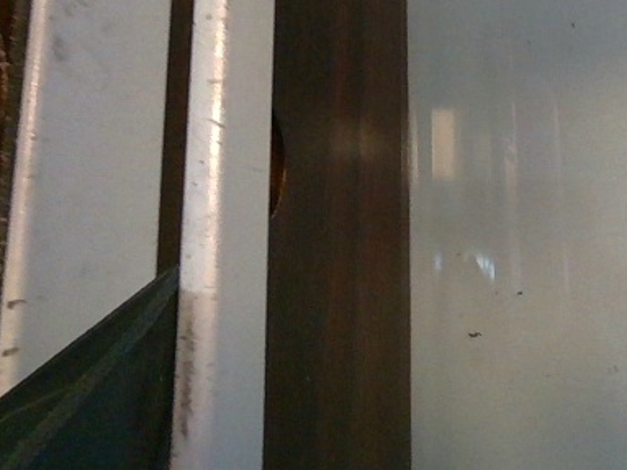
<question>Work out where to send the fingers, relative to themselves, to reach the handle @ (225,79). I need it in meters.</question>
<answer>0.035 metres to the left / 0.030 metres up / 0.014 metres forward.</answer>
